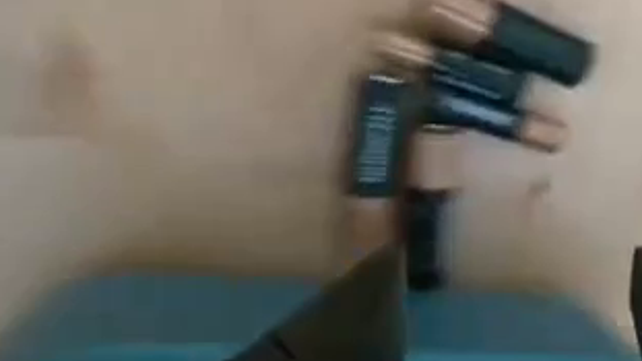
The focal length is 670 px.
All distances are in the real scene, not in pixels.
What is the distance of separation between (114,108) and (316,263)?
2.76 inches

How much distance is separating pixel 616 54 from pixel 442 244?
0.248 ft

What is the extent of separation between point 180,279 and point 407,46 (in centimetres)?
8.9

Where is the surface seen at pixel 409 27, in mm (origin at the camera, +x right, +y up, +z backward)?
(24, 41, -176)

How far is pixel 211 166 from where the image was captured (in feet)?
0.624

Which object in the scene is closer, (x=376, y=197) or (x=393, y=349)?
(x=393, y=349)

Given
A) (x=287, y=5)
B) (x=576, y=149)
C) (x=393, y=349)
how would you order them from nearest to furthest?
(x=393, y=349) < (x=287, y=5) < (x=576, y=149)

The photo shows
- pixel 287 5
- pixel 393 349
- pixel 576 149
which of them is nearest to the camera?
pixel 393 349

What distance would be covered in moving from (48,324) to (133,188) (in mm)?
40

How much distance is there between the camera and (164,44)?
17.6 cm

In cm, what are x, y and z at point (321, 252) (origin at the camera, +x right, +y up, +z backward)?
(0.1, -2.1, -20.3)

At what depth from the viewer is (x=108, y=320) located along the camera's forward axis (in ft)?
0.545

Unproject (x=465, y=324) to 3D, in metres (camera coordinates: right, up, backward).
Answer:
(0.039, -0.038, -0.176)

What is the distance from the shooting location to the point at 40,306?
0.206 metres

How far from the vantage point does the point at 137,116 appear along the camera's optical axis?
0.602 ft

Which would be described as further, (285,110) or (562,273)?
(562,273)

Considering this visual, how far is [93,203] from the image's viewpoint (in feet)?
0.634

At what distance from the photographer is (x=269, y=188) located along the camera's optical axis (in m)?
0.194

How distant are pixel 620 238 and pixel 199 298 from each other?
0.429 feet

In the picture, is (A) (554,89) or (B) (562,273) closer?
(A) (554,89)

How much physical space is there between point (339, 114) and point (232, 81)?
29mm

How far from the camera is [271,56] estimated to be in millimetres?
178

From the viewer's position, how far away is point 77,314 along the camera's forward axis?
172mm
